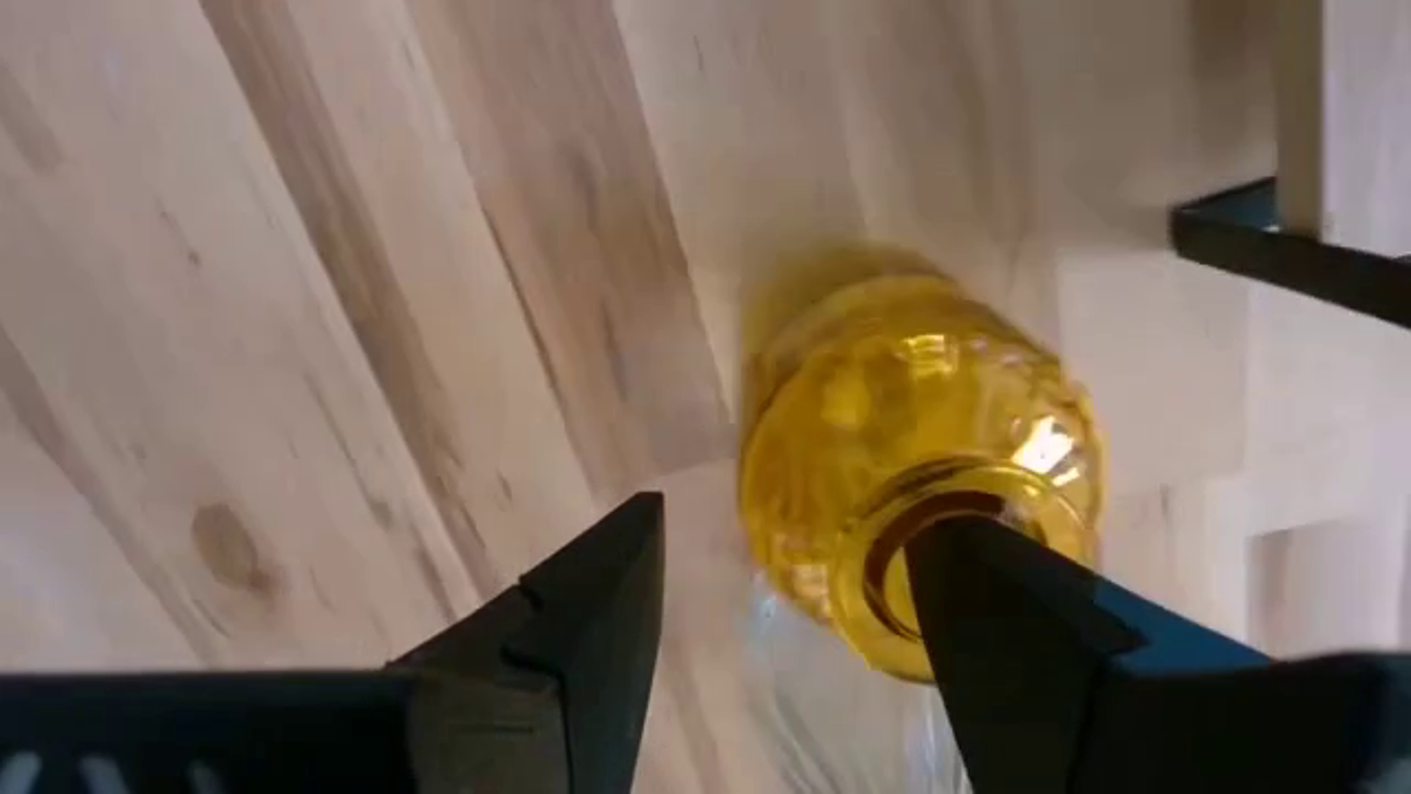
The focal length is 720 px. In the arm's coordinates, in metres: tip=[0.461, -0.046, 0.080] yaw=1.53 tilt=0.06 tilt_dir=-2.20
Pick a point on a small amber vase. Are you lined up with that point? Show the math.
Small amber vase: pixel (916, 497)
Where the gripper would land: (775, 367)
Gap right in the picture ≈ 0.018 m
Gap up in the picture ≈ 0.006 m (measured parallel to the ground, though from here the point appears below the landing spot)
Picture right, in the arm's axes = (cos(yaw), sin(yaw)) = (cos(1.53), sin(1.53)) = (0.041, 0.999)
Picture up, in the arm's axes = (-sin(yaw), cos(yaw)) = (-0.999, 0.041)
Move = gap right * picture right + gap up * picture up = 0.018 * (0.041, 0.999) + 0.006 * (-0.999, 0.041) = (-0.005, 0.018) m
Goal = tip + move = (0.461, -0.046) + (-0.005, 0.018) = (0.456, -0.028) m
Distance to move = sqrt((-0.005)^2 + 0.018^2) = 0.019 m
Lined up (within 0.02 m)? 0.019 < 0.02, so yes
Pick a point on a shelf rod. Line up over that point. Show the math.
Shelf rod: pixel (1293, 239)
Where the gripper would land: (775, 367)
Gap right in the picture ≈ 0.097 m
Gap up in the picture ≈ 0.038 m
Picture right, in the arm's axes = (cos(yaw), sin(yaw)) = (cos(1.53), sin(1.53)) = (0.041, 0.999)
Picture up, in the arm's axes = (-sin(yaw), cos(yaw)) = (-0.999, 0.041)
Move = gap right * picture right + gap up * picture up = 0.097 * (0.041, 0.999) + 0.038 * (-0.999, 0.041) = (-0.034, 0.098) m
Goal = tip + move = (0.461, -0.046) + (-0.034, 0.098) = (0.427, 0.052) m
Distance to move = sqrt((-0.034)^2 + 0.098^2) = 0.104 m
Lined up to begin with (within 0.02 m)? 0.104 >= 0.02, so no
